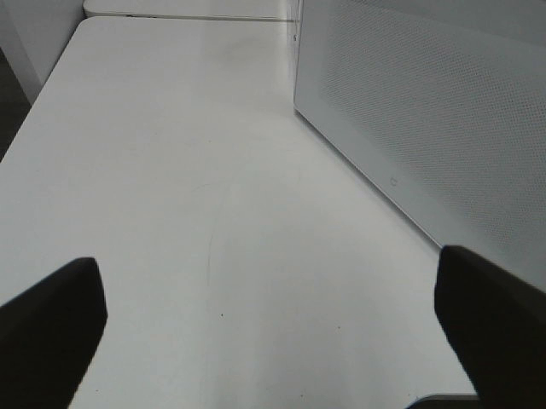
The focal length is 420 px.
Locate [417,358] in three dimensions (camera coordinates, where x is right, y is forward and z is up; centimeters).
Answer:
(12.1, 35.1, -14.3)

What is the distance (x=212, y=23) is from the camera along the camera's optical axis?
70.8 centimetres

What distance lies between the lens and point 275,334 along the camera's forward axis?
362mm

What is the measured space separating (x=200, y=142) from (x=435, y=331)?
0.328m

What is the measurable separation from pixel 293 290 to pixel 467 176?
180 mm

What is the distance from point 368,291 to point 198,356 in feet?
0.527

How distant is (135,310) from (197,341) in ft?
0.211

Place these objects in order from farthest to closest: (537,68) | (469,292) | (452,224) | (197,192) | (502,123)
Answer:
(197,192) > (452,224) > (502,123) > (537,68) > (469,292)

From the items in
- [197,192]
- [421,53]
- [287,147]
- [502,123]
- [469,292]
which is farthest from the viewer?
[287,147]

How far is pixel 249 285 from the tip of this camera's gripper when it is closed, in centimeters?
27.8

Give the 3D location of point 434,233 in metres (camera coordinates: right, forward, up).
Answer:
(0.162, 0.420, -0.047)

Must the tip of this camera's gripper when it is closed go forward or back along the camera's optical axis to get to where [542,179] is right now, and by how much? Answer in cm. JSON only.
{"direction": "forward", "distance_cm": 17.3}

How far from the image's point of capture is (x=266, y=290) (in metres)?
0.389

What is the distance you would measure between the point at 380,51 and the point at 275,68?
265mm

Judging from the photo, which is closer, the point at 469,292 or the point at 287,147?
the point at 469,292

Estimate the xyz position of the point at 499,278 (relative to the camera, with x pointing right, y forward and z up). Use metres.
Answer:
(0.052, 0.098, -0.021)

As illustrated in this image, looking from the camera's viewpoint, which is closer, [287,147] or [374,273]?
[374,273]

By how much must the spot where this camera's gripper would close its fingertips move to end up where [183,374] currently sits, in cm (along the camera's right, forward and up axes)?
(-7.0, 21.9, -11.9)

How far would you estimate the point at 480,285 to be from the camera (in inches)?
3.92

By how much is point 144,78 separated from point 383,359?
0.478 meters

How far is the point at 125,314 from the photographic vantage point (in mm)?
372

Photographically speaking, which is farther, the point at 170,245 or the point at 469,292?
the point at 170,245

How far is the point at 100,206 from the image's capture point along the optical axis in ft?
1.481

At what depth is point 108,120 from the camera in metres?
0.545

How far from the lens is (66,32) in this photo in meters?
0.669

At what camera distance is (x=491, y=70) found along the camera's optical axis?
11.66 inches

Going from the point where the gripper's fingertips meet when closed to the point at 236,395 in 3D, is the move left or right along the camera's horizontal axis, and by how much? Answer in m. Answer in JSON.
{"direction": "left", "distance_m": 0.027}
